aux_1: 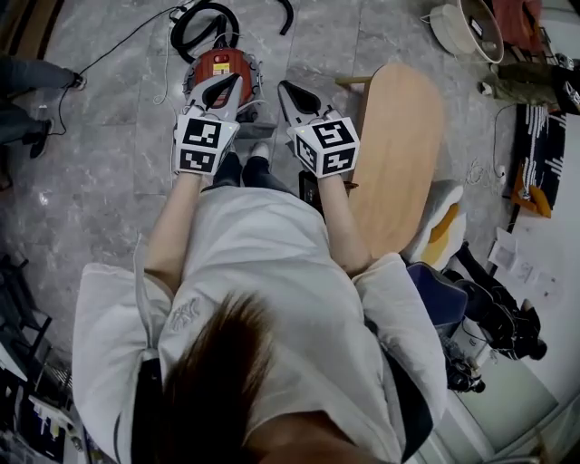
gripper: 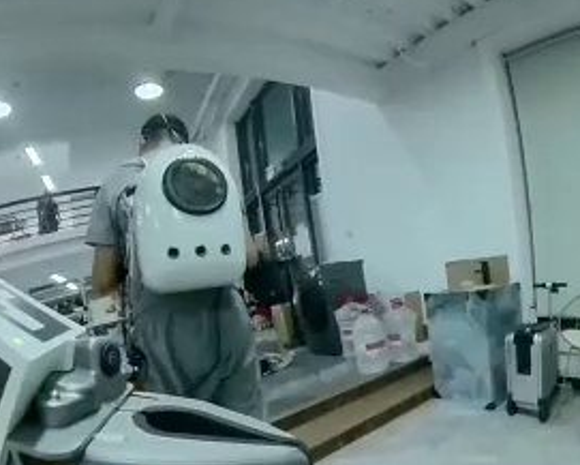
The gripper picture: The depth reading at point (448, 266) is 2.5 m.
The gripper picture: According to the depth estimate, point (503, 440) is 1.2 m from the camera.
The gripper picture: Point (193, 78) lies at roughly 7.1 m from the camera.
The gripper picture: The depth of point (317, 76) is 3.0 m.
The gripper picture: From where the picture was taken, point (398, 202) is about 3.2 m away.
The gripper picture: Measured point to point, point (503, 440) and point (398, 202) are 2.4 m apart.
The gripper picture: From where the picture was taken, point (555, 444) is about 1.0 m away.
